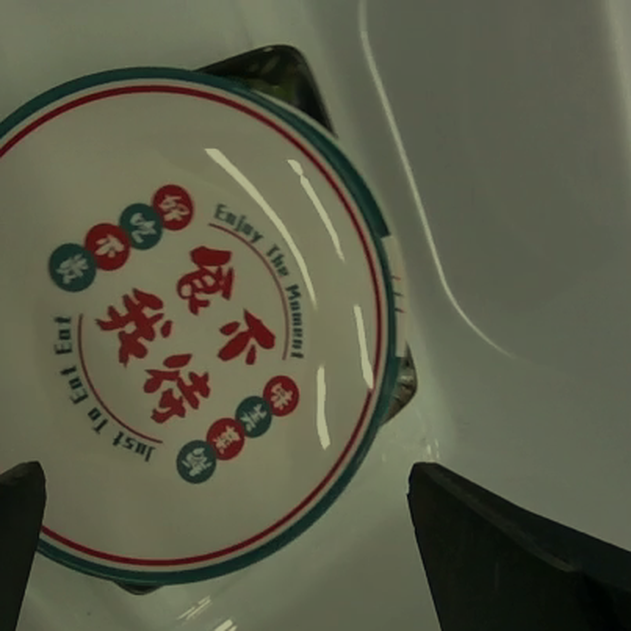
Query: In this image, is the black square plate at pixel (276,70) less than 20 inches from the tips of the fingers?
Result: Yes
